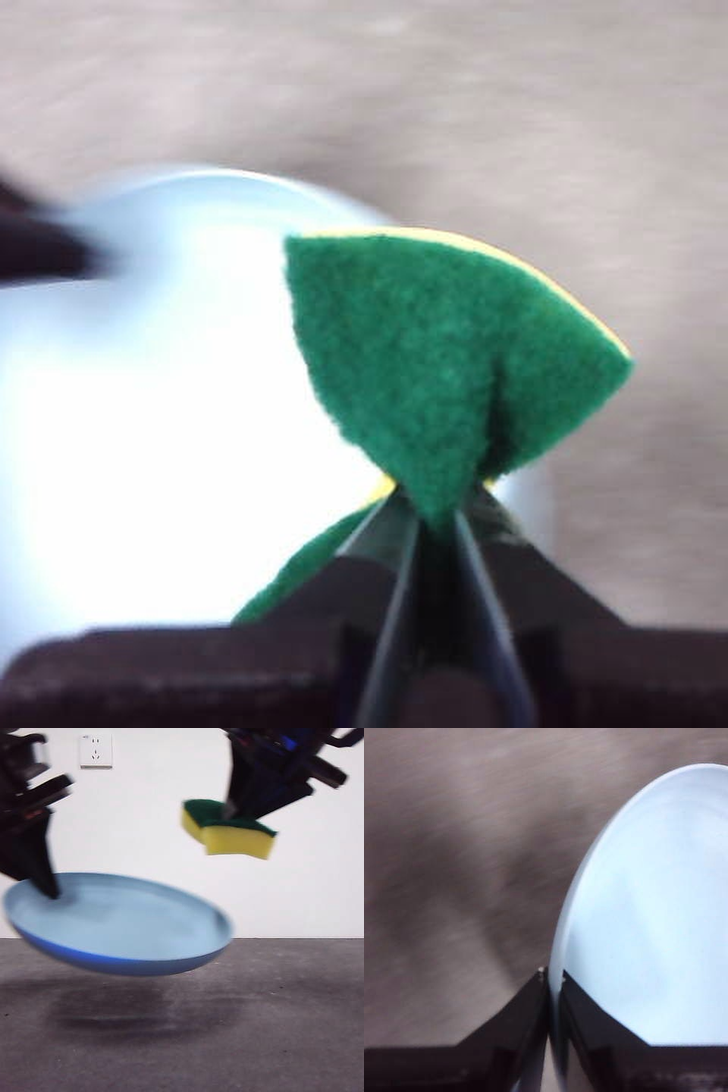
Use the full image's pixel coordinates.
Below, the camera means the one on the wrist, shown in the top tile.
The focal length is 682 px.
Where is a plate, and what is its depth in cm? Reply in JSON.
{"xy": [135, 440], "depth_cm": 27.2}
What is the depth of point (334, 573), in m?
0.091
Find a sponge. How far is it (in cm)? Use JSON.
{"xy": [440, 356], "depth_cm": 11.8}
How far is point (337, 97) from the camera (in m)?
0.405
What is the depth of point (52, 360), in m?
0.285
